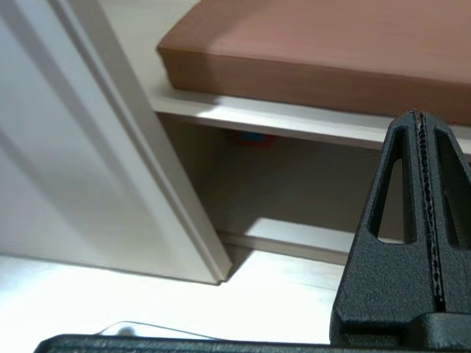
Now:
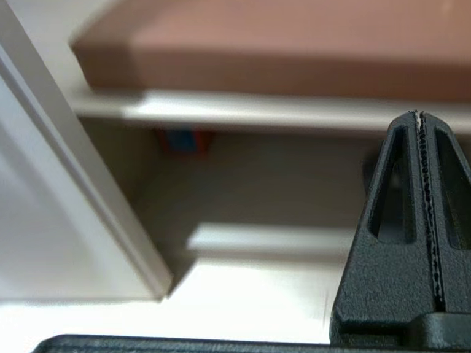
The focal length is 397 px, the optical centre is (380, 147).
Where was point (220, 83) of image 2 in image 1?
[288, 93]
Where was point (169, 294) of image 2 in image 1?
[226, 280]
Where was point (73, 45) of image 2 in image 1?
[158, 46]
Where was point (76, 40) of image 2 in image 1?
[160, 42]
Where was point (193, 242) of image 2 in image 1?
[252, 235]
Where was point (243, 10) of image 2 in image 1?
[315, 19]
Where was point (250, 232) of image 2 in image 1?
[305, 230]
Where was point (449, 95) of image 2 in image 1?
out of view
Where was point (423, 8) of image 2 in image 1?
out of view
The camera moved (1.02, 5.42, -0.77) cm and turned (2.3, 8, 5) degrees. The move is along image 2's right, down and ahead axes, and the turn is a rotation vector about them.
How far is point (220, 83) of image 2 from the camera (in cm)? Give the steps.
Same point in image 1: (288, 93)
Lens distortion: small
With the camera's turn undone = (288, 93) rotated by (-2.3, -8, -5) degrees = (224, 118)
Parallax in y = 118 − 83 = 35 px
Pixels from centre = 118 − 147 = -29 px
Depth = (focal length × move down − pixels from centre × move ahead) / parallax = (397 × 5.42 − (-29) × (-0.77)) / 35 = (2151.74 − 22.33) / 35 = 2129.41 / 35 = 60.8 cm
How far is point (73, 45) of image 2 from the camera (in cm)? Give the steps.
Same point in image 1: (158, 46)
Lens distortion: too large to triangulate
Depth ≈ 57.0 cm
